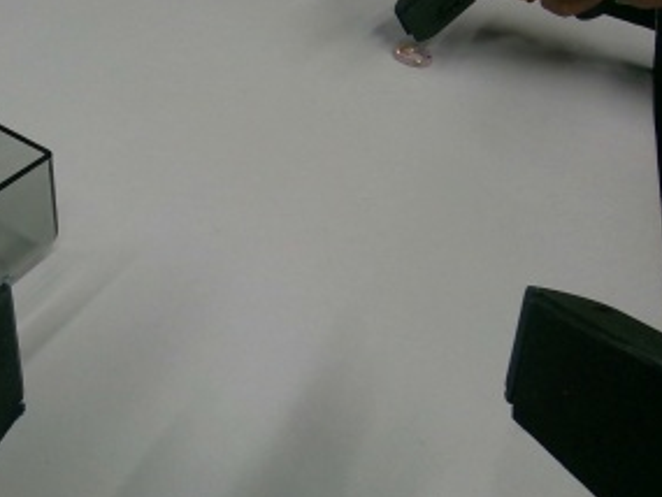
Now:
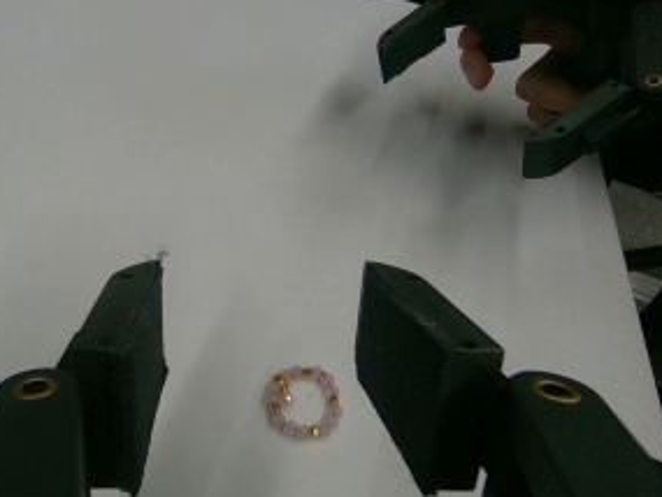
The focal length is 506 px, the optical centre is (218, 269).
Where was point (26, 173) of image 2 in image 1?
[159, 46]
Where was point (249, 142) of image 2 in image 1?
[335, 54]
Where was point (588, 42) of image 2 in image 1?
out of view
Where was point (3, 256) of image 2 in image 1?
[141, 89]
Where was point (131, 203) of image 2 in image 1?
[237, 75]
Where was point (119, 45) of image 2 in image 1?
out of view
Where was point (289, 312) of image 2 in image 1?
[354, 156]
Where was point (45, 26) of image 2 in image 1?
out of view
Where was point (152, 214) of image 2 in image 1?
[253, 84]
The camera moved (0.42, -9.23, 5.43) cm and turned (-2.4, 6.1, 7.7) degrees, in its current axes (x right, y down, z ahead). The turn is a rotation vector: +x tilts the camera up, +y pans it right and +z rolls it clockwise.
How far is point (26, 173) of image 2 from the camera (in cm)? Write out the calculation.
In image 1: (159, 46)
Lens distortion: small
Without the rotation = (159, 46) rotated by (2.4, -6.1, -7.7) degrees = (70, 29)
Parallax in y = 29 - 173 = -144 px
Pixels from centre = 29 - 269 = -240 px
Depth = (focal length * move down - pixels from centre * move ahead) / parallax = (506 * (-9.23) - (-240) * 5.43) / (-144) = (-4670.38 - (-1303.2)) / (-144) = -3367.18 / (-144) = 23.4 cm
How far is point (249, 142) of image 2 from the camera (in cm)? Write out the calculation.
In image 1: (335, 54)
Lens distortion: small
Without the rotation = (335, 54) rotated by (2.4, -6.1, -7.7) degrees = (250, 22)
Parallax in y = 22 - 142 = -120 px
Pixels from centre = 22 - 269 = -247 px
Depth = (focal length * move down - pixels from centre * move ahead) / parallax = (506 * (-9.23) - (-247) * 5.43) / (-120) = (-4670.38 - (-1341.21)) / (-120) = -3329.17 / (-120) = 27.7 cm
